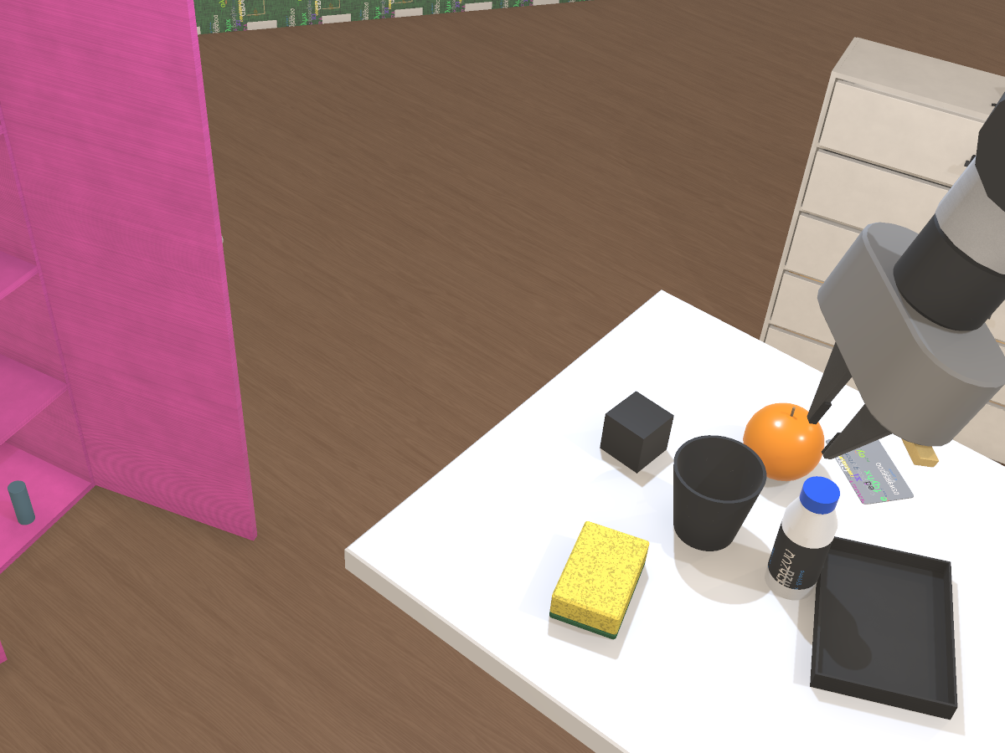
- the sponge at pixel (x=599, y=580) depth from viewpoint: 100.4cm
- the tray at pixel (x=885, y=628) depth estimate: 101.9cm
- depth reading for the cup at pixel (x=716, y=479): 109.4cm
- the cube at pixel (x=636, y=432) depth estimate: 111.4cm
